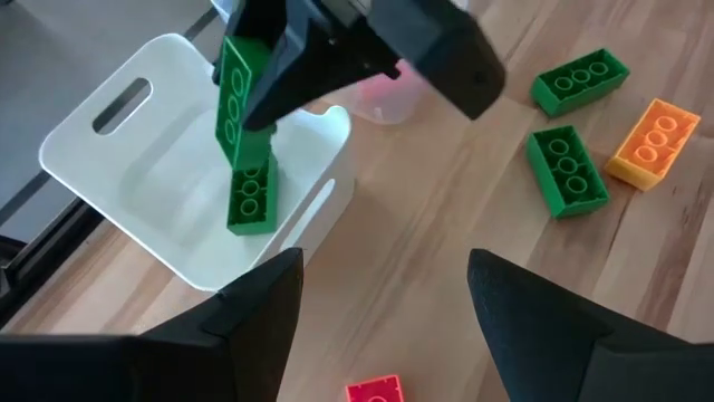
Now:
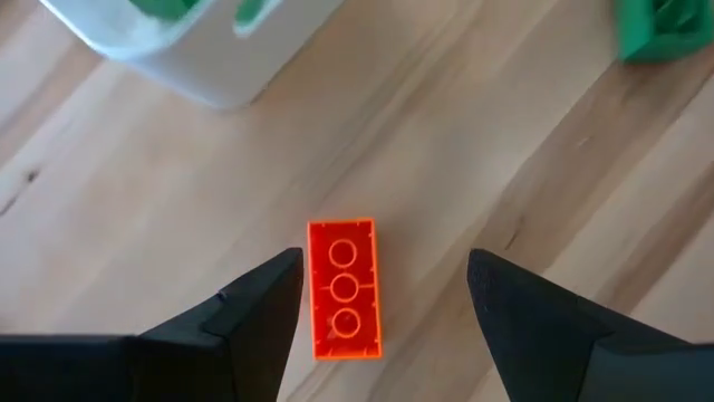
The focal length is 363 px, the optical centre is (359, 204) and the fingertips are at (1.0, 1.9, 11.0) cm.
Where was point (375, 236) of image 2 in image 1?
[401, 388]
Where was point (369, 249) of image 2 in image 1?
[398, 400]
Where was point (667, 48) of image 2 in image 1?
[582, 207]
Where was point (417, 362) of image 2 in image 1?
out of view
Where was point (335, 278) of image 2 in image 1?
out of view
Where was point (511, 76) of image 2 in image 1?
[479, 240]
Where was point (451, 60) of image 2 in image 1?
[433, 235]
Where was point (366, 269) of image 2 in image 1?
out of view
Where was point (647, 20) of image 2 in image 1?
[559, 193]
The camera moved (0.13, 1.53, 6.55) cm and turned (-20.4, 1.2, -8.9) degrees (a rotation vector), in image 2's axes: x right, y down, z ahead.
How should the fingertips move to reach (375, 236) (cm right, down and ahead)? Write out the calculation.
Match in image 1: (401, 388)
Lens distortion: small, but the point shifts too little to triangulate reliably
Depth by eye ≈ 17.2 cm
Right of the camera = (x - centre x) × depth / focal length = (375 - 359) × 17.2 / 363 = 0.8 cm
Down from the camera = (y - centre y) × depth / focal length = (236 - 204) × 17.2 / 363 = 1.5 cm
From the fingertips = (right, down, depth) - fingertips = (0.8, 1.5, 17.2) - (1.0, 1.9, 11.0) = (-0.2, -0.4, 6.2) cm
Would closing now pinch that exact spot? no
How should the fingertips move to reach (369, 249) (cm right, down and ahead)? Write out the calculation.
Match in image 1: (398, 400)
Lens distortion: small
With the camera's turn undone = (398, 400) rotated by (20.4, -1.2, 8.9) degrees = (368, 258)
Parallax in y = 258 - 249 = 9 px, too small to triangulate
Depth by eye ≈ 17.1 cm
Right of the camera = (x - centre x) × depth / focal length = (369 - 359) × 17.1 / 363 = 0.5 cm
Down from the camera = (y - centre y) × depth / focal length = (249 - 204) × 17.1 / 363 = 2.1 cm
From the fingertips = (right, down, depth) - fingertips = (0.5, 2.1, 17.1) - (1.0, 1.9, 11.0) = (-0.5, 0.2, 6.1) cm
Would closing now pinch that exact spot? no
